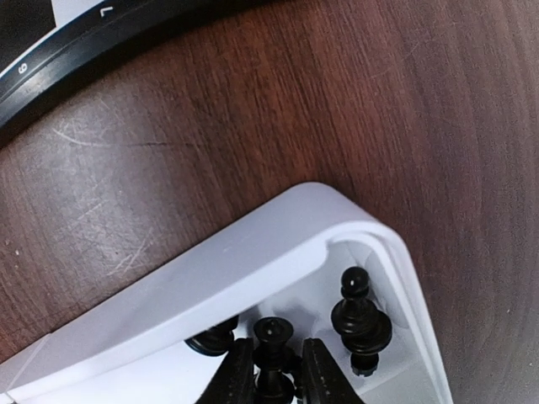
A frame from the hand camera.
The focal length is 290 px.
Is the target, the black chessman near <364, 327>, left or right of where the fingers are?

Right

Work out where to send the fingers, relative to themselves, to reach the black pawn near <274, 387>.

0.2 cm left, 0.1 cm down, 1.4 cm back

